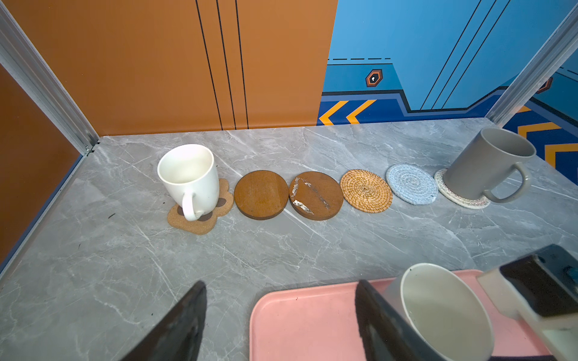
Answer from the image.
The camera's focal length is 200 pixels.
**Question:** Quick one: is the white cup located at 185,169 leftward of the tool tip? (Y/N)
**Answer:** Y.

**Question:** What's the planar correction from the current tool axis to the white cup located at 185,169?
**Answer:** Go 6.4 inches left and 2.3 inches down.

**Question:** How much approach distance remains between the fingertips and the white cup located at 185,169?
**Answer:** 10.2 inches from the fingertips.

